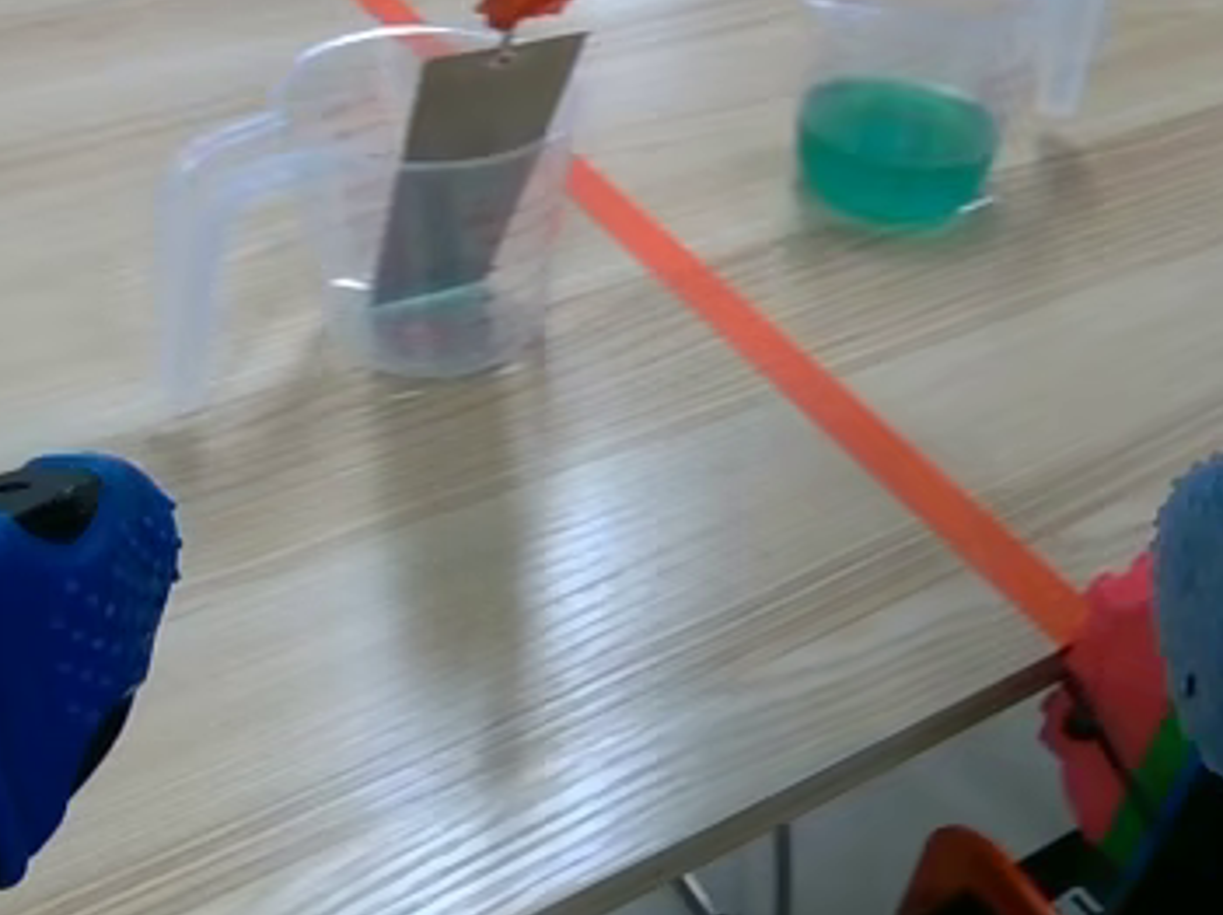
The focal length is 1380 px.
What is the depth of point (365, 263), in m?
0.40
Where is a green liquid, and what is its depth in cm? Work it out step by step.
Location: (899, 155)
Endpoints: (798, 135), (986, 173)
Size in the image = √((986 - 798)² + (173 - 135)²) = 192 px
Physical size ≈ 7.1 cm
Distance from the camera = focal length · physical size / size in the image = 1380 · 7.1 / 192 = 51.0 cm
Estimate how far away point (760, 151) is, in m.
0.56
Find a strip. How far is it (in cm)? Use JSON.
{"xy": [812, 389], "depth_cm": 44.7}
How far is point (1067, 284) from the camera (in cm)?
49.9
